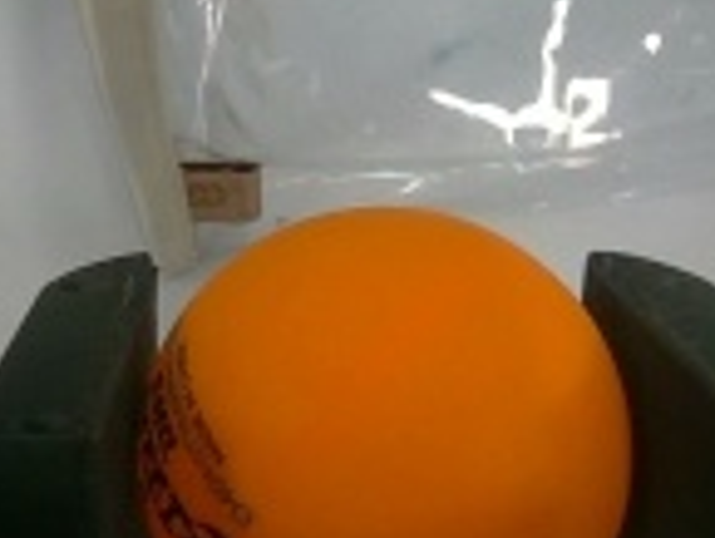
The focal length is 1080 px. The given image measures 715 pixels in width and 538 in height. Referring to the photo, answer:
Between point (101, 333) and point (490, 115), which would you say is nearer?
point (101, 333)

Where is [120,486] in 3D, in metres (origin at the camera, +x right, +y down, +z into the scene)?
(-0.019, 0.017, 0.083)

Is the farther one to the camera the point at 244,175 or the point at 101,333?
the point at 244,175

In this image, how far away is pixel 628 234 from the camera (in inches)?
11.16

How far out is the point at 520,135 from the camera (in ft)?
0.952

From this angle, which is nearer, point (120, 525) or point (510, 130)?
point (120, 525)

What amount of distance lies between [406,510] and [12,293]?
0.231 meters

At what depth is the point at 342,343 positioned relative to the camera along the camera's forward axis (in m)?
0.087

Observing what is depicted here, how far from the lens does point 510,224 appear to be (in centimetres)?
28.6

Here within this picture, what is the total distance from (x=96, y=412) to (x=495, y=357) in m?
0.032

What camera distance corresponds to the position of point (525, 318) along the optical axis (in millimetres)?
92

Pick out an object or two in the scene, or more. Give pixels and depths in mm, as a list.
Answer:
- orange ball (382, 451): 83 mm

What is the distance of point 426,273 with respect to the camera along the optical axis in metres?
0.092

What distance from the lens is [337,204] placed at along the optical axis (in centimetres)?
29.0

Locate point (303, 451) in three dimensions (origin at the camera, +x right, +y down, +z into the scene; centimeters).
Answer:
(-0.4, 1.4, 8.3)

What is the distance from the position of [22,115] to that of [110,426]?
9.35 inches

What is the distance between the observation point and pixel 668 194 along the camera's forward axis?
28.5 cm
